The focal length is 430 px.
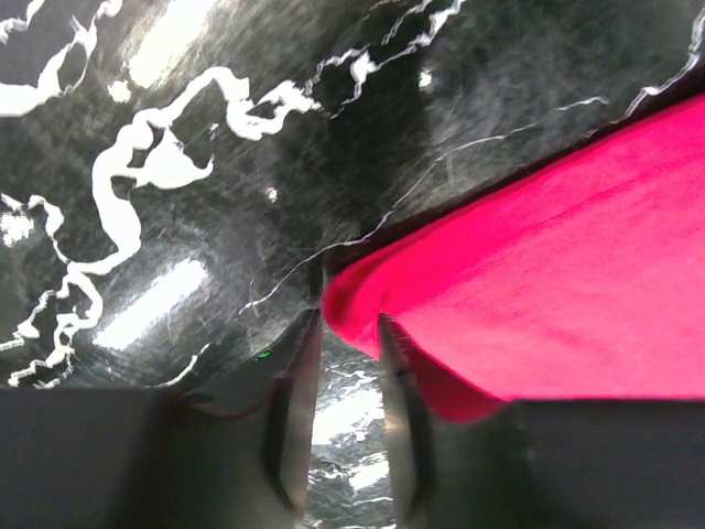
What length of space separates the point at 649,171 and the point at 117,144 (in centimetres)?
14.8

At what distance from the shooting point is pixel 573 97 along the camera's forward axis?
0.363 feet

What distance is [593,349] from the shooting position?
0.169 meters

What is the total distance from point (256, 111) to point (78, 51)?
44 millimetres

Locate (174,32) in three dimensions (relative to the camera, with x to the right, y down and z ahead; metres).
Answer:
(-0.042, -0.056, 0.100)

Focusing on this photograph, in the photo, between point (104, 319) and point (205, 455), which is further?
point (104, 319)

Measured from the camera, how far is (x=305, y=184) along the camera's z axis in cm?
12.6

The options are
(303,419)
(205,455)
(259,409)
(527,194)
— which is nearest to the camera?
(205,455)

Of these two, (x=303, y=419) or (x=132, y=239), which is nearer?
(x=303, y=419)

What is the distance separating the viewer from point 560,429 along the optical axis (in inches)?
1.27

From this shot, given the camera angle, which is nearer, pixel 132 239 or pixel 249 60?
pixel 249 60

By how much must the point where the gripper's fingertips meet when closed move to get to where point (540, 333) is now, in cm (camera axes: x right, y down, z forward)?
(7.3, 0.5, 1.3)

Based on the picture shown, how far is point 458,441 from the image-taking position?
45 mm

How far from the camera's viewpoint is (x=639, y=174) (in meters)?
0.119

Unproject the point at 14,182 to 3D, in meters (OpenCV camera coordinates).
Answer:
(-0.099, -0.025, 0.124)

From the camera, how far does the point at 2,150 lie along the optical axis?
0.118 metres

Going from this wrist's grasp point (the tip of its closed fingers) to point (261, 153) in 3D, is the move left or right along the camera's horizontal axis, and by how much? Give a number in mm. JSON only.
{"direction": "left", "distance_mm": 24}

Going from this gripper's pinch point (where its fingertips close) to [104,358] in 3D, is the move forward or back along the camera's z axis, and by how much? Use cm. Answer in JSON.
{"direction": "forward", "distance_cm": 2.3}

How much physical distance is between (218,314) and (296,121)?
0.079 metres

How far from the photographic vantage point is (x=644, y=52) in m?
0.104

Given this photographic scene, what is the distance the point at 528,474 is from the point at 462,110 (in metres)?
0.099

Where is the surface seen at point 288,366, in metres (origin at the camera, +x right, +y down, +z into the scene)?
(-0.014, 0.021, 0.094)

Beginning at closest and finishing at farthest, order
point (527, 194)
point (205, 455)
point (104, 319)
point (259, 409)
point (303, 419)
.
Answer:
point (205, 455)
point (259, 409)
point (303, 419)
point (527, 194)
point (104, 319)

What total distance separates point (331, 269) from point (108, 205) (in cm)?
7.1

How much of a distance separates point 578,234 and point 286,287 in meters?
0.096

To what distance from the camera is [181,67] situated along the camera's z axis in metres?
0.105

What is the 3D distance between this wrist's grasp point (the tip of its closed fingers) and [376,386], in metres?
0.050
